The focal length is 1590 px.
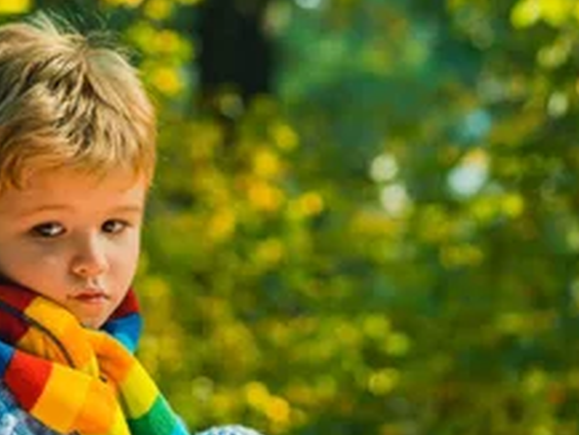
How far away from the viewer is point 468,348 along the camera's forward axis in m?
7.65

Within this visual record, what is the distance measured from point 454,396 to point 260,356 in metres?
1.71

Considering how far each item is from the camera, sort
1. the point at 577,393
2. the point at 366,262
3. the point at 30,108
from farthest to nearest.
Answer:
the point at 366,262 → the point at 577,393 → the point at 30,108

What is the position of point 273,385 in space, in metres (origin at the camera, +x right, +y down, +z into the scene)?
(-0.09, 0.97, 9.13)

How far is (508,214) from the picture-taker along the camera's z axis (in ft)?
25.8

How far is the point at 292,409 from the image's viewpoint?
890 cm

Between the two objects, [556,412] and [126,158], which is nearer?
[126,158]

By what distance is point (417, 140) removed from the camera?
8842 millimetres

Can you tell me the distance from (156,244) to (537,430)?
2.83 meters

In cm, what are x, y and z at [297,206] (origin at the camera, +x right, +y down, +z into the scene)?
(5, -6, 969)

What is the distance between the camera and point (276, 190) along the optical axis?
987cm

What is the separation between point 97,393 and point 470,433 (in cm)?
521

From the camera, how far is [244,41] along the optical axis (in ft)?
41.0

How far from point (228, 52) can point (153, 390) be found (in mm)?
9747

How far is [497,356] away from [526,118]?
1.58 meters

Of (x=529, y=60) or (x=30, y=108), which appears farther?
(x=529, y=60)

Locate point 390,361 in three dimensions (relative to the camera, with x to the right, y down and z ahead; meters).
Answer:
(0.52, 0.74, 8.16)

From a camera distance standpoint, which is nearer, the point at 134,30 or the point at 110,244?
the point at 110,244

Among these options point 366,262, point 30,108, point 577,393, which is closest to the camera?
point 30,108

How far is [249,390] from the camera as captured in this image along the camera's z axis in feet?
29.5

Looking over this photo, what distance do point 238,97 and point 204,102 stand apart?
0.27 meters

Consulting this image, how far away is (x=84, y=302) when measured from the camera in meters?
2.70

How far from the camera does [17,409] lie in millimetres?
2543
